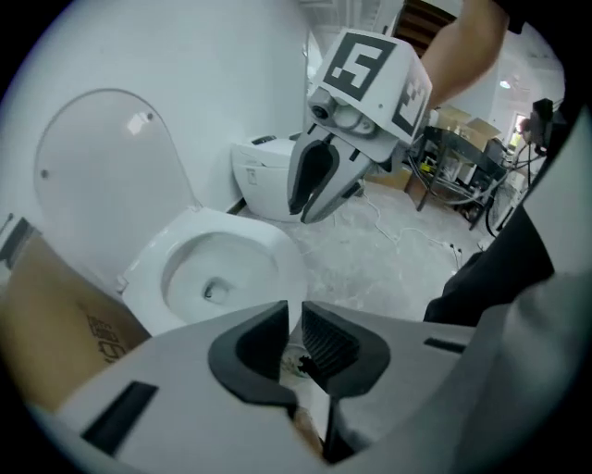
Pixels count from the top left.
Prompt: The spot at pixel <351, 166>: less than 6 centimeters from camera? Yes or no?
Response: No.

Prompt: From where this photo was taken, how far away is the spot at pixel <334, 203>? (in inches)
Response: The camera is 5.5 inches from the spot at pixel <334, 203>.

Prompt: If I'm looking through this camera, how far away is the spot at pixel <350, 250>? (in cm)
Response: Roughly 81.7 centimeters from the viewpoint.

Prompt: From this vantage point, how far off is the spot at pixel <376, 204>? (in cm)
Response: Somewhere near 119.3 centimeters.

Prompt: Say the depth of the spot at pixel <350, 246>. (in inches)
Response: I'd estimate 32.9 inches.

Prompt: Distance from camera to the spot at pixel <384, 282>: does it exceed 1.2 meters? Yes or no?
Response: No.

